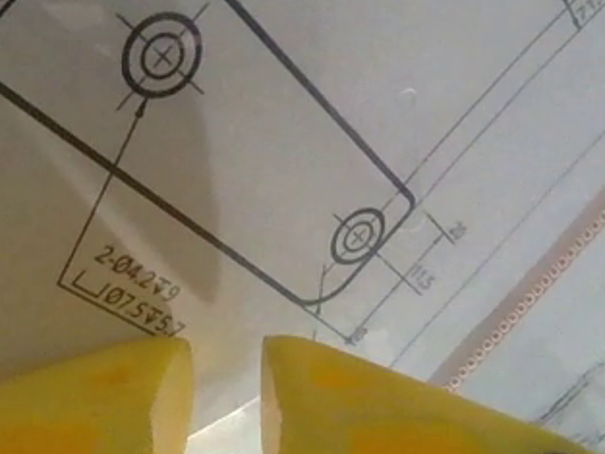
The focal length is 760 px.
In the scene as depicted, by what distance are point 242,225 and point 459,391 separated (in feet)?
0.22

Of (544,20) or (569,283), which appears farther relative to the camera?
(569,283)

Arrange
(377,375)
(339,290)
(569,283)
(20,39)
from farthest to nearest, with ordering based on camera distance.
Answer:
(569,283) → (339,290) → (377,375) → (20,39)

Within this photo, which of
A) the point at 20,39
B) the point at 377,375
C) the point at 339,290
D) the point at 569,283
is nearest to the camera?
the point at 20,39

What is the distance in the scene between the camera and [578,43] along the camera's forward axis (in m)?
0.11

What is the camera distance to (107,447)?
0.219 ft

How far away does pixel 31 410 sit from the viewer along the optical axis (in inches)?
2.82

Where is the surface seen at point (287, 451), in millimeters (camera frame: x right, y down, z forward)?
(-2, 19, 69)

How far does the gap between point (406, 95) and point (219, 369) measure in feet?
0.14

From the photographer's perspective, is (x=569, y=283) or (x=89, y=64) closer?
(x=89, y=64)

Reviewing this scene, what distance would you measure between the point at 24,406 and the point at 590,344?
0.405ft

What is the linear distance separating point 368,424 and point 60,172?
1.48 inches

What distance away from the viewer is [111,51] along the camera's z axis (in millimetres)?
67

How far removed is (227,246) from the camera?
8.9 cm

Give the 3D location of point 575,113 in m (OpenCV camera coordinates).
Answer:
(0.040, -0.017, 0.116)

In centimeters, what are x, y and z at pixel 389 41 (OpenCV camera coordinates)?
(1.0, -2.1, 8.7)

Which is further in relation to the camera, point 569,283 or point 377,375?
point 569,283

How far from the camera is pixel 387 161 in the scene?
97 millimetres

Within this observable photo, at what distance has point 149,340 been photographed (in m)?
0.09

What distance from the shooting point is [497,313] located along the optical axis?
0.441ft

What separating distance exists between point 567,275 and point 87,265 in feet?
0.31

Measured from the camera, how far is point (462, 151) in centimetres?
10.5
